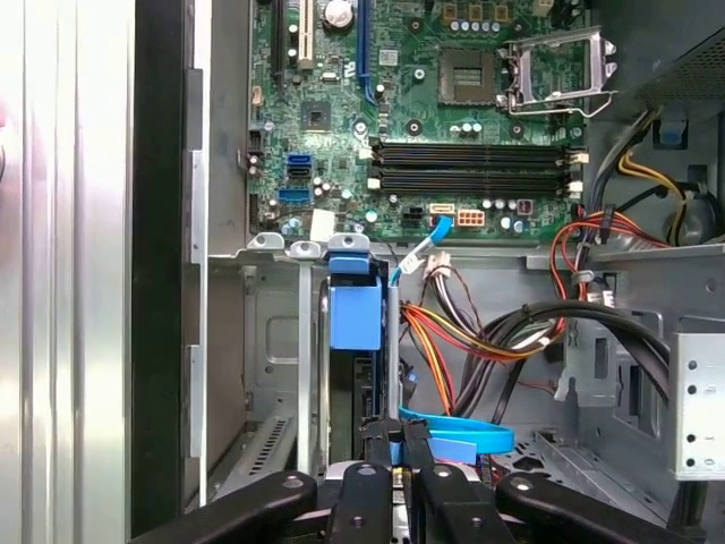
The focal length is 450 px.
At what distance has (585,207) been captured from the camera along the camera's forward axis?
12.88 inches

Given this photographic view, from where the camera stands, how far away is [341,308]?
185 mm

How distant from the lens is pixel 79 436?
1.114 feet

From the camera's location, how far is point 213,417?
24.5 cm

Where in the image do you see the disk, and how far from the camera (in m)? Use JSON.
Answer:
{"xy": [355, 317], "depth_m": 0.185}

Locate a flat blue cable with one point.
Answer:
(453, 428)

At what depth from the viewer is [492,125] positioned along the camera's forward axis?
0.324 meters

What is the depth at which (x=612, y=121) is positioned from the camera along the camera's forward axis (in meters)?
0.335

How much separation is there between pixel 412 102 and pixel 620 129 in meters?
0.159

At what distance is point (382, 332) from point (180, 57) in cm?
13.4

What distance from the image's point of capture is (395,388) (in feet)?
0.643

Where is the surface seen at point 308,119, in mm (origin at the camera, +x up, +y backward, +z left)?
(114, -323, 39)

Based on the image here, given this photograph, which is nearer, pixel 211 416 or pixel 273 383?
pixel 211 416

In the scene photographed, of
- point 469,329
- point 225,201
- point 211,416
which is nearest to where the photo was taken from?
point 211,416

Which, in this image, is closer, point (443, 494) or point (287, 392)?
point (443, 494)

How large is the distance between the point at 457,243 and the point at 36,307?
32.3 centimetres

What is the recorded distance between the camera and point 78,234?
340 millimetres

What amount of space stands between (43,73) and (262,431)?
12.45 inches

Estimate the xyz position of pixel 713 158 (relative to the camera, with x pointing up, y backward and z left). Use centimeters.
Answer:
(9.0, -33.3, -26.4)
